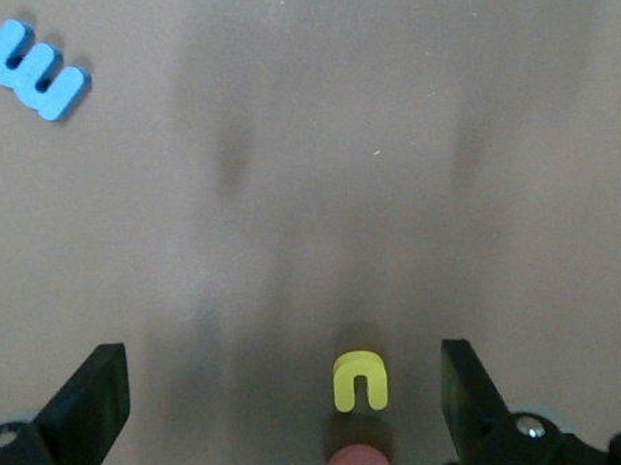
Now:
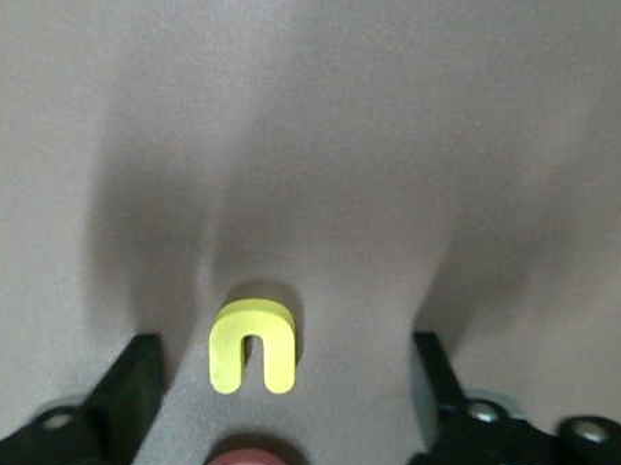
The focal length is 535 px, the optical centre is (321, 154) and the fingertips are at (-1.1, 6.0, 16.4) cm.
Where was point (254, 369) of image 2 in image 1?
[362, 396]
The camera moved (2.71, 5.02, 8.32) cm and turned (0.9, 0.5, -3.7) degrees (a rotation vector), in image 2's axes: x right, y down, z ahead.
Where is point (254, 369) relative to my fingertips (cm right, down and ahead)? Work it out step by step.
In image 1: (362, 396)
Lens distortion: small
Without the rotation = (362, 396) rotated by (-0.9, -0.5, 3.7) degrees = (342, 408)
Shift in x = 342 - 254 = 88 px
Pixels from centre = 342 - 321 = 21 px
Depth = (focal length * move right - pixels from centre * move ahead) / shift = (535 * 2.71 - 21 * 8.32) / 88 = (1449.85 - 174.72) / 88 = 1275.13 / 88 = 14.5 cm
Right of the camera = (x - centre x) * depth / focal length = (254 - 321) * 14.5 / 535 = -1.8 cm
Down from the camera = (y - centre y) * depth / focal length = (369 - 154) * 14.5 / 535 = 5.8 cm
Offset = (right, down, depth) - fingertips = (-1.8, 5.8, 14.5) - (-1.1, 6.0, 16.4) = (-0.7, -0.2, -1.9) cm
Would the fingertips close on that exact spot? yes
